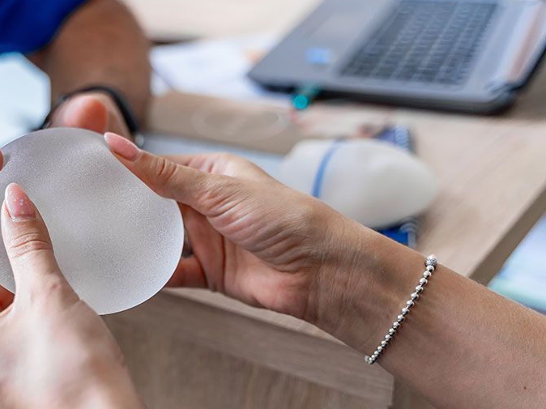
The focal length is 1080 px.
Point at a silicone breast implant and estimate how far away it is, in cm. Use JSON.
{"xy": [80, 219], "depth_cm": 53.2}
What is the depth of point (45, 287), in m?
0.47
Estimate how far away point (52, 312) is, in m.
0.46
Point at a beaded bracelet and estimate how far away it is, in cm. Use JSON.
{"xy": [404, 310], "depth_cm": 54.9}
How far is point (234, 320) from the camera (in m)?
0.57
